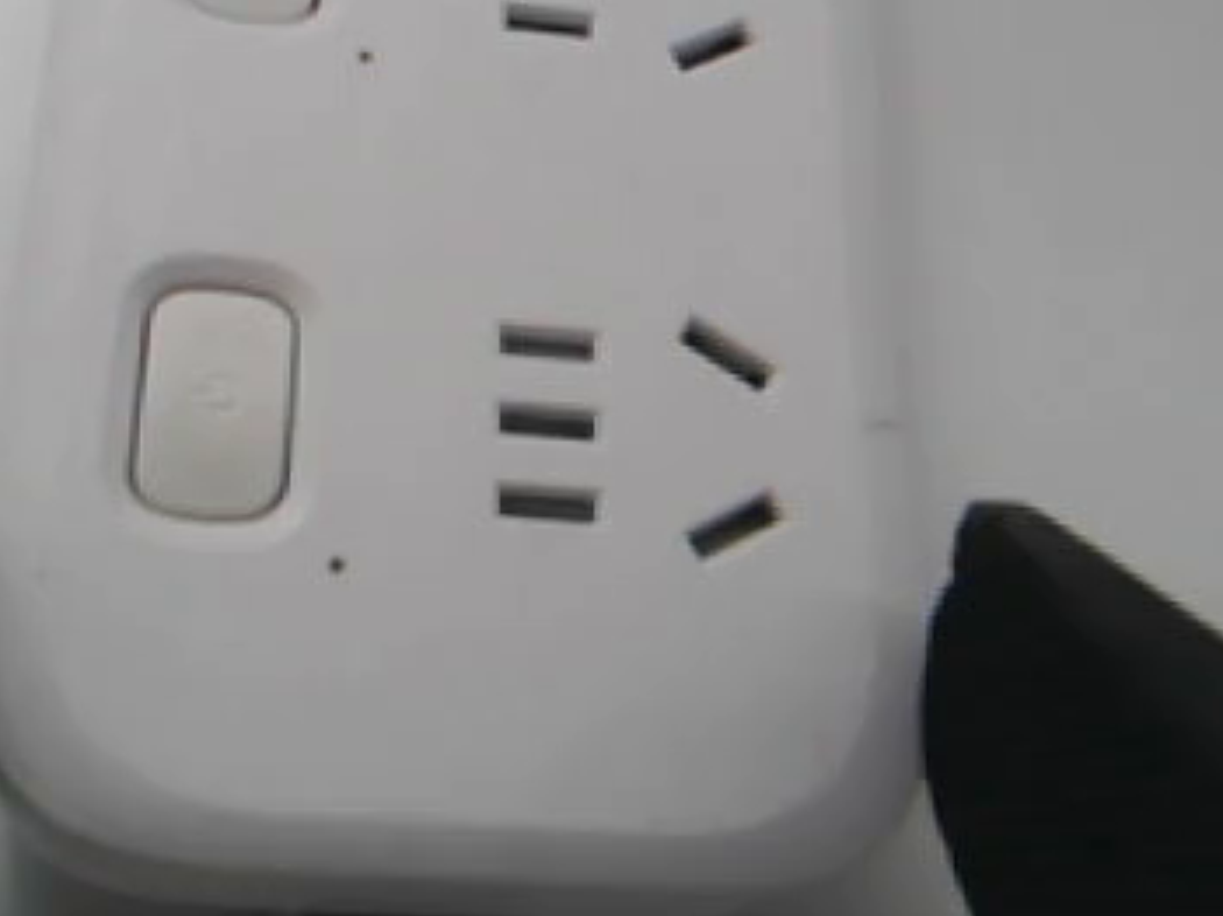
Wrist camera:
distance from camera to the switch? Answer: 0.117 metres
Please, the length of the switch? Answer: 0.016 metres
Camera-to-power strip range? Answer: 0.126 metres
Give me the direct distance from the switch at (211, 393) to the power strip at (480, 190). Answer: 0.025 metres
Tell me if the switch would slide into a 0.023 metres opening without touching the sides. Answer: yep
